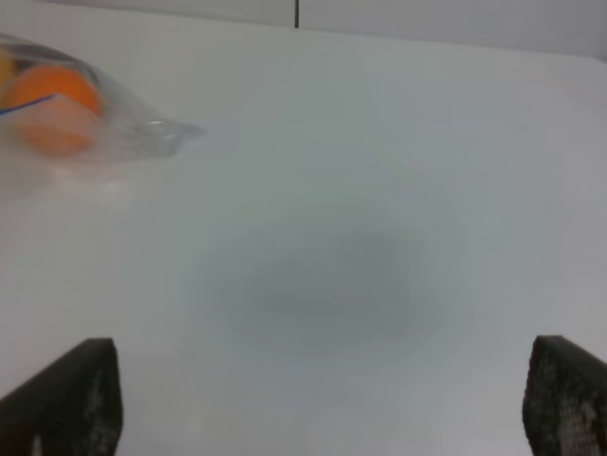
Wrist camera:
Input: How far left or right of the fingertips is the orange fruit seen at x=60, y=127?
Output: Left by 194 mm.
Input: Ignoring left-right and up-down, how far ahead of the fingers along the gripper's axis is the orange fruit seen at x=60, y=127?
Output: 356 mm.
